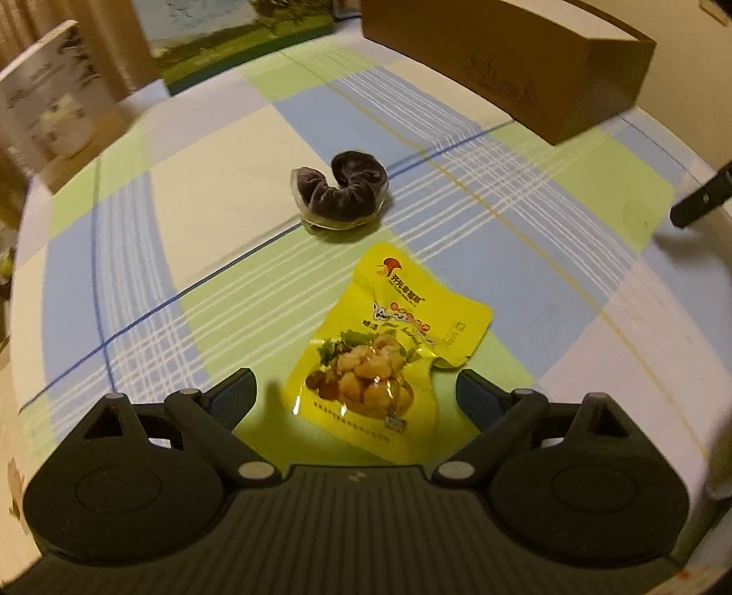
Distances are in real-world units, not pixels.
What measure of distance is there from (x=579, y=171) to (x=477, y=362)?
0.21 meters

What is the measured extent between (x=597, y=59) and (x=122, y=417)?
1.198 ft

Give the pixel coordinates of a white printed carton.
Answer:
(55, 105)

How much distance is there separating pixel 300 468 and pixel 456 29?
0.39 meters

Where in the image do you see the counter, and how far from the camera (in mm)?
(219, 219), 239 mm

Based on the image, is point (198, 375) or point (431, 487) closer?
point (431, 487)

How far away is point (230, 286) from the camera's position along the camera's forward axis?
21.0 cm

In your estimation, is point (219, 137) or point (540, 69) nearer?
point (540, 69)

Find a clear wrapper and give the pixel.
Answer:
[341,195]

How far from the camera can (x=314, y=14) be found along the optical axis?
382 mm

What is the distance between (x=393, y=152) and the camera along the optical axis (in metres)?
0.26

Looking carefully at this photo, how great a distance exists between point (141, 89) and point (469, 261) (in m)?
0.56

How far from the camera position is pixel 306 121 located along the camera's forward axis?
295 millimetres

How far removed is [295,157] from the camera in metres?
0.27

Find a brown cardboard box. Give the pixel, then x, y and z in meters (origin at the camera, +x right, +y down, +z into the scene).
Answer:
(525, 68), at (0.153, -0.202, 0.235)

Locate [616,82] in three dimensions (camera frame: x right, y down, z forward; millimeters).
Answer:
(272, -219, 229)

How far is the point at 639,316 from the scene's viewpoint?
173mm

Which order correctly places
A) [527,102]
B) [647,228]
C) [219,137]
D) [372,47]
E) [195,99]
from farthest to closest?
[372,47] > [195,99] > [219,137] > [527,102] > [647,228]

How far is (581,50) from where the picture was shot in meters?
0.17

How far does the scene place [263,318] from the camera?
19.8cm

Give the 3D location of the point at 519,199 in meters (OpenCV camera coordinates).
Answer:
(0.122, -0.069, 0.231)
